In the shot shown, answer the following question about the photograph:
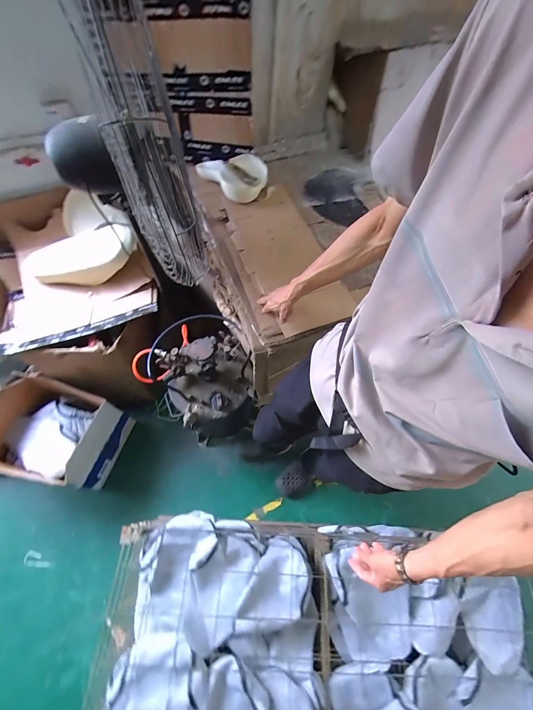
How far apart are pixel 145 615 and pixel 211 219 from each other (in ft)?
3.977

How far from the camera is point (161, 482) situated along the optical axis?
1.326 metres

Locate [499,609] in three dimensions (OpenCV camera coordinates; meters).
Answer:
(0.667, 0.728, 0.779)

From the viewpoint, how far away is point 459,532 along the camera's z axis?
415 mm

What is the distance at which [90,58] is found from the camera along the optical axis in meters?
0.589

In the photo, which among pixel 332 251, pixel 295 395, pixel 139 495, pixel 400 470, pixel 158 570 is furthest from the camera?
pixel 139 495

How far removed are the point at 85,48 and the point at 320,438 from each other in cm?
94.3

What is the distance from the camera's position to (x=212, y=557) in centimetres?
79.9

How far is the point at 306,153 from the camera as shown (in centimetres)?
118.0

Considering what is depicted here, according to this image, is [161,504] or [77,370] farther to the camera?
[161,504]

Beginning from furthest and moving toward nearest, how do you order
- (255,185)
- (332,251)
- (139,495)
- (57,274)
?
(139,495), (57,274), (255,185), (332,251)

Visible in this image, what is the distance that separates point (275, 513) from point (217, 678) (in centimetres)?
55.6

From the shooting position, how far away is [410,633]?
742mm

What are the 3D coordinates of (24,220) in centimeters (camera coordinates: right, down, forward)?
(-109.0, -60.6, 122.9)

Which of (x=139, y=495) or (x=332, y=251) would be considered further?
(x=139, y=495)

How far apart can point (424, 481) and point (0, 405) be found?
1.506m

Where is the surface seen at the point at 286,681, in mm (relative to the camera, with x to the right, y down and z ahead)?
(51, 838, 699)

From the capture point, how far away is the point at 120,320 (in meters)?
1.031

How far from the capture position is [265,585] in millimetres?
781

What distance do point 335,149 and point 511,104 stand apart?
49.89 inches

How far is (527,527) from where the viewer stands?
1.107 ft

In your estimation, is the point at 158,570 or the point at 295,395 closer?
the point at 295,395

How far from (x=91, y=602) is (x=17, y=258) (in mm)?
1473
